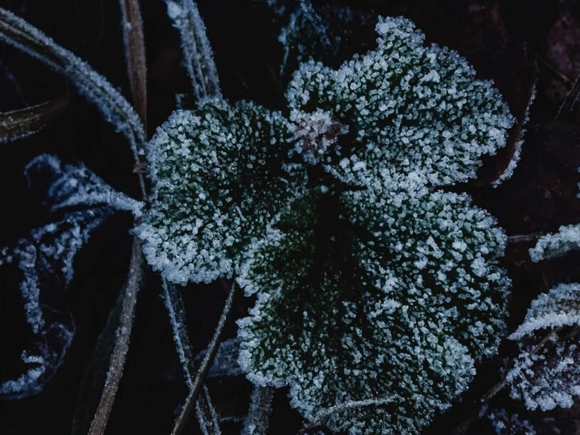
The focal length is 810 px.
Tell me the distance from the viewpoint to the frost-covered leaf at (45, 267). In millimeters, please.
86 mm
